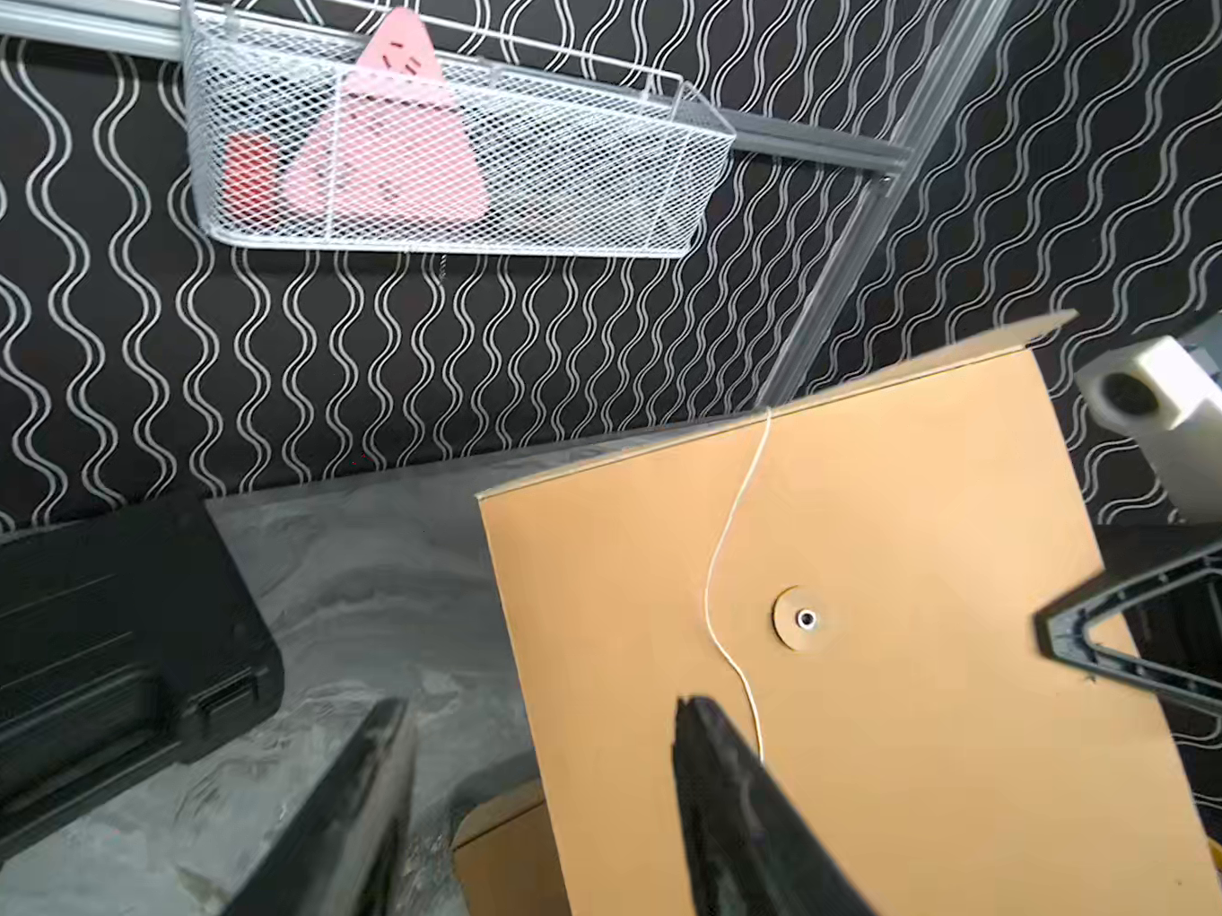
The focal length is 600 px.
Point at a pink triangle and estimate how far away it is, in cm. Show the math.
Location: (388, 152)
Opposite edges: (383, 217), (393, 10)
Size in the image = √((393 - 383)² + (217 - 10)²) = 207 px
Actual size ≈ 13.3 cm
Distance from the camera = focal length × actual size / size in the image = 600 × 13.3 / 207 = 38.6 cm
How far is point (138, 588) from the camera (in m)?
0.425
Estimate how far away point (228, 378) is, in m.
0.542
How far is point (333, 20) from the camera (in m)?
0.423
